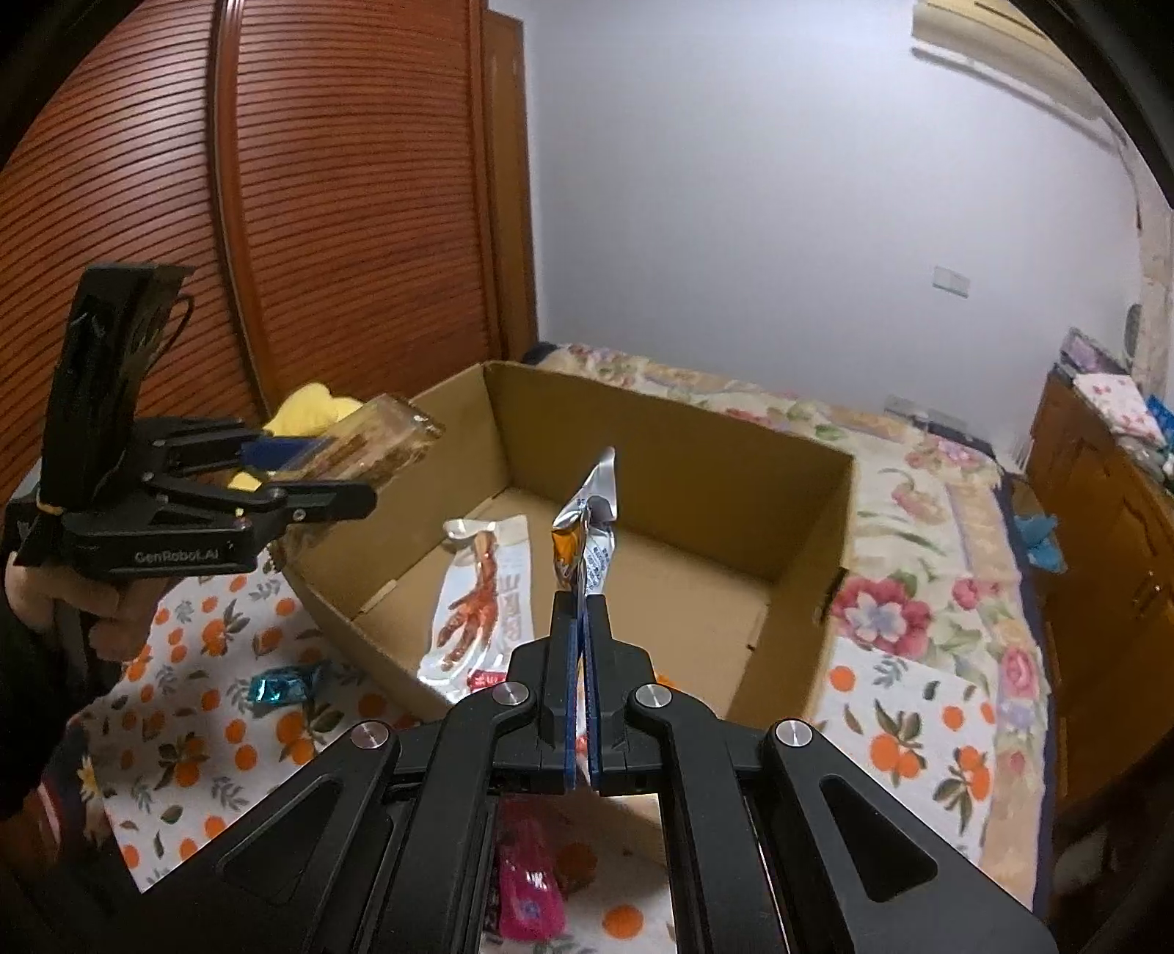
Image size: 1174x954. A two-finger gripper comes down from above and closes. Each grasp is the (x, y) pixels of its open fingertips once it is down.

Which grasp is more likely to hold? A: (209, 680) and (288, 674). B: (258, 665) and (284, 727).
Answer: B

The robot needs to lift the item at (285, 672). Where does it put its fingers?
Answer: [[278, 666], [289, 717]]

